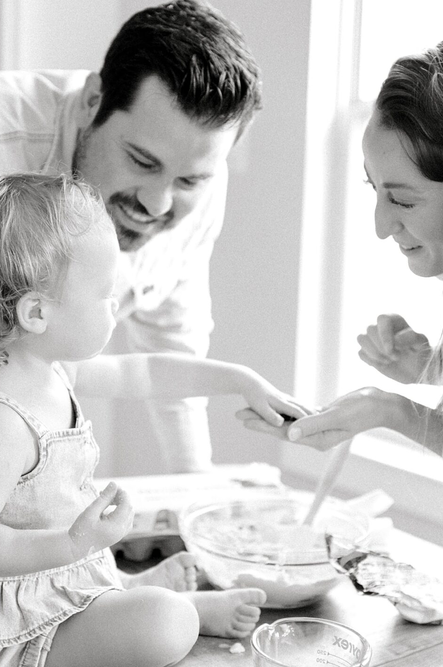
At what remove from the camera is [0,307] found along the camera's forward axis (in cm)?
113

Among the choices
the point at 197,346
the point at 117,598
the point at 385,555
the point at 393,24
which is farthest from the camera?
the point at 393,24

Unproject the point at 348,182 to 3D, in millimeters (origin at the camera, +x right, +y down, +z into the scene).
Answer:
(322, -383, 2746)

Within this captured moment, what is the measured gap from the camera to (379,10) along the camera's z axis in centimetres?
267

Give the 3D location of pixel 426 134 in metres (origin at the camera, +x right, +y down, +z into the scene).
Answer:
(0.25, -0.24, 1.32)

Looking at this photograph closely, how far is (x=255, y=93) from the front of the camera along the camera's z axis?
5.25 ft

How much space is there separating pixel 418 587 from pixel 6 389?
571 millimetres

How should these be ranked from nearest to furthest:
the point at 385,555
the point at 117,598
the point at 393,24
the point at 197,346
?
the point at 117,598 < the point at 385,555 < the point at 197,346 < the point at 393,24

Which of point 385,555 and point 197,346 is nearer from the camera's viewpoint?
point 385,555

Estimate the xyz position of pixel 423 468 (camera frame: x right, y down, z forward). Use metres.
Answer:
(0.49, 0.32, 2.61)

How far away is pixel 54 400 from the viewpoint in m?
1.20

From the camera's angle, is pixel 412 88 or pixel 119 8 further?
pixel 119 8

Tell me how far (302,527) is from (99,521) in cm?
53

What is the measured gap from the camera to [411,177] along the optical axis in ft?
4.40

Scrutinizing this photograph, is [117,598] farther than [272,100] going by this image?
No

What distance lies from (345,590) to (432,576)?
4.7 inches

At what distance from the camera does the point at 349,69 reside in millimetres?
2712

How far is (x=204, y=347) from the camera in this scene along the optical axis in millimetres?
2104

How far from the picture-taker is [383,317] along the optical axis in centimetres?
152

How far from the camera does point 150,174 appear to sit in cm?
158

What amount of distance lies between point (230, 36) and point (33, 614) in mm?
917

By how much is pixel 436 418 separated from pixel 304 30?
1.48m

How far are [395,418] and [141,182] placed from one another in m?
0.50
